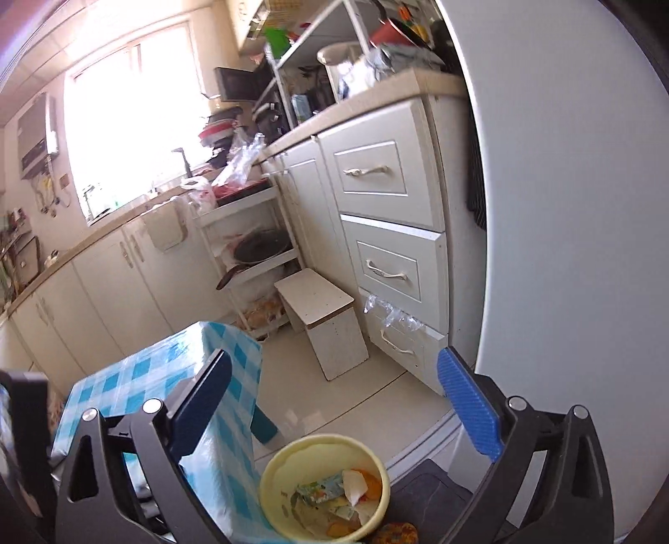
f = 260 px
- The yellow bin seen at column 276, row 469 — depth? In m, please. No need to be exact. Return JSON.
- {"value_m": 0.37}
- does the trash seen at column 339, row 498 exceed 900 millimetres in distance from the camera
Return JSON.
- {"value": false}
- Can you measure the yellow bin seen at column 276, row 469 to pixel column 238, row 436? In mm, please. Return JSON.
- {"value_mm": 92}
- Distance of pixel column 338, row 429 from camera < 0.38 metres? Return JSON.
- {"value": false}
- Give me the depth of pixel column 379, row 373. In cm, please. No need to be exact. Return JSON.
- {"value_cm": 82}
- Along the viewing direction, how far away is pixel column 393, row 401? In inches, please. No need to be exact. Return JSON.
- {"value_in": 28}
